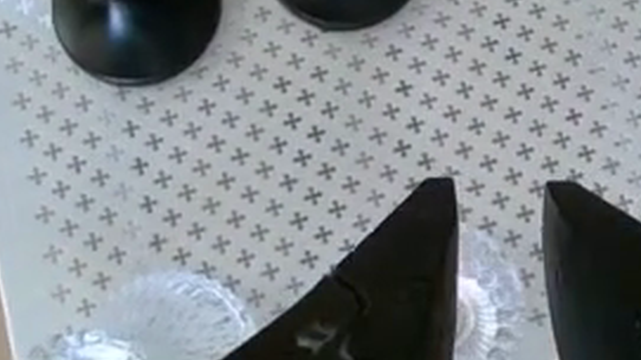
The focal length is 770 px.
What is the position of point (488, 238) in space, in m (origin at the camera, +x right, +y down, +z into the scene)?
(0.069, 0.023, 0.310)

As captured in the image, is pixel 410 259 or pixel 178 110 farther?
pixel 178 110

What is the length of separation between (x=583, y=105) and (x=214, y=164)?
15.6 cm

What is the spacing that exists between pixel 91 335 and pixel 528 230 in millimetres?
178

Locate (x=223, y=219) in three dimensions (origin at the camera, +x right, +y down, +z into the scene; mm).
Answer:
(-38, 15, 323)

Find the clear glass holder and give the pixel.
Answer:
(493, 273)

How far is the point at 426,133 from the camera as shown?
1.041ft

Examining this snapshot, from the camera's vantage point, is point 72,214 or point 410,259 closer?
point 410,259

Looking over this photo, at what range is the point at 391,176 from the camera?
317mm

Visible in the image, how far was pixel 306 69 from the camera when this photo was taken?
0.33 m

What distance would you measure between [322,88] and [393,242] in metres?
0.24

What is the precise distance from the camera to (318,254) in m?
0.32

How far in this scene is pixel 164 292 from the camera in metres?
0.32

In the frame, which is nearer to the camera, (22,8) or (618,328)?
(618,328)

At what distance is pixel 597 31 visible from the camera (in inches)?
12.28

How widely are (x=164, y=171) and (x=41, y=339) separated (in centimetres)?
7.9

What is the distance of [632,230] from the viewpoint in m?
0.08

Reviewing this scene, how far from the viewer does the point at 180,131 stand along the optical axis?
1.079ft
